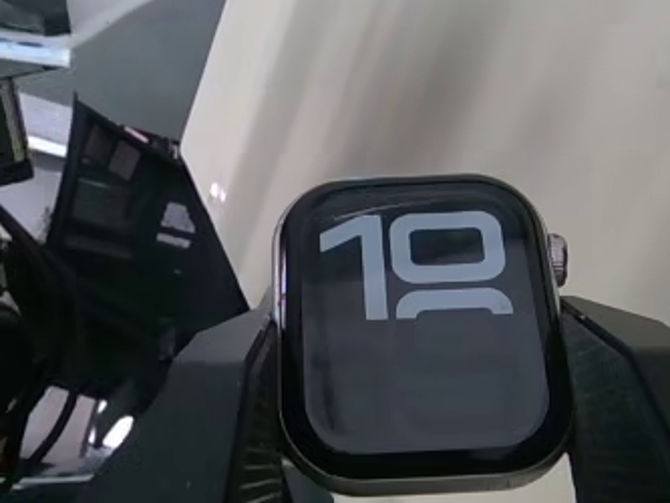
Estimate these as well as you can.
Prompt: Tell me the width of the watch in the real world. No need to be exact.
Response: The width across the watch works out to 0.03 m.

